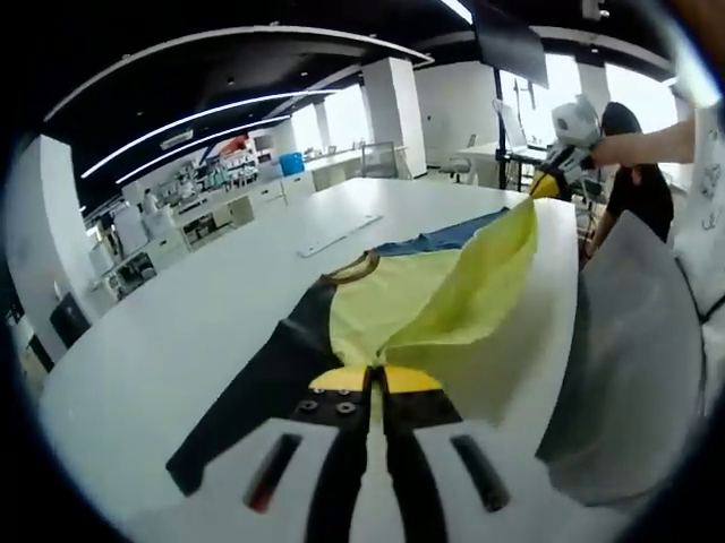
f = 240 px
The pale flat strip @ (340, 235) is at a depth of sixty-six centimetres.
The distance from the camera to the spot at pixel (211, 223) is four hundred ten centimetres.
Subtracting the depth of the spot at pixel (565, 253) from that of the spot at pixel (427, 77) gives three hundred sixty-six centimetres.
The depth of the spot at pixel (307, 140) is six hundred twenty-three centimetres.
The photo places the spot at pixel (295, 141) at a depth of six hundred thirty-five centimetres.
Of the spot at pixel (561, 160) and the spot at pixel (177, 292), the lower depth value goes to the spot at pixel (561, 160).
